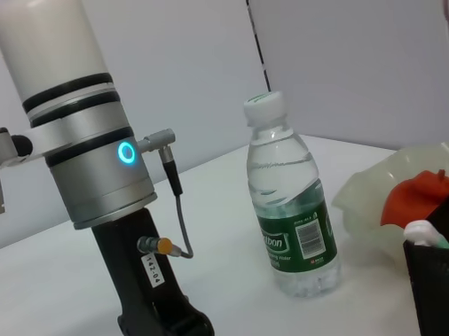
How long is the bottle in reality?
18.0 cm.
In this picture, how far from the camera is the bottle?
44.7 cm.
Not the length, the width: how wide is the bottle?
5.9 cm.
